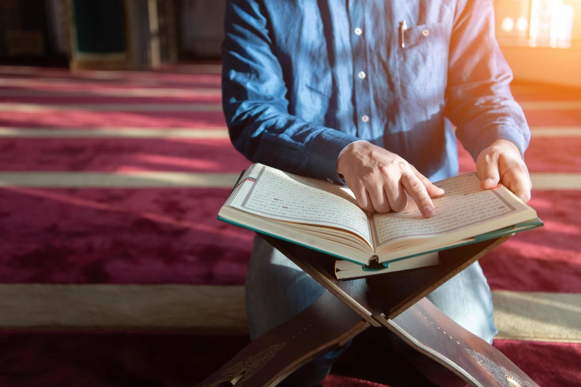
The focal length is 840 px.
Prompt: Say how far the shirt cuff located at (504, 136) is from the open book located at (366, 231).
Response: 0.34 m

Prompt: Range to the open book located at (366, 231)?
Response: 1.09 m

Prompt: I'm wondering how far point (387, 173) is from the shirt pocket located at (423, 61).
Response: 0.40 m

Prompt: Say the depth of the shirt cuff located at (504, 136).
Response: 1.29 m

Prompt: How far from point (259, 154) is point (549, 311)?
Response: 0.69 m

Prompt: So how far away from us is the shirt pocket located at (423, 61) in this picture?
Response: 1.47 m

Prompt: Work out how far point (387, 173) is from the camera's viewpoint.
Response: 1.14 m

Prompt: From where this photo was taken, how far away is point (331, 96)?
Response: 1.48 m

